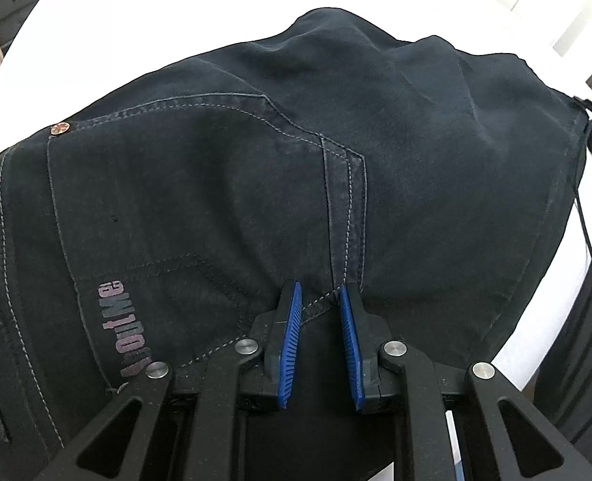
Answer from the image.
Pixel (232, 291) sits 125mm from the camera.
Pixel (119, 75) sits 194mm from the camera.
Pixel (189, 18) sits 243mm from the camera.
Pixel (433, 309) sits 149mm from the camera.
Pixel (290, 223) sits 144mm from the camera.
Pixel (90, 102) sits 179mm from the camera.
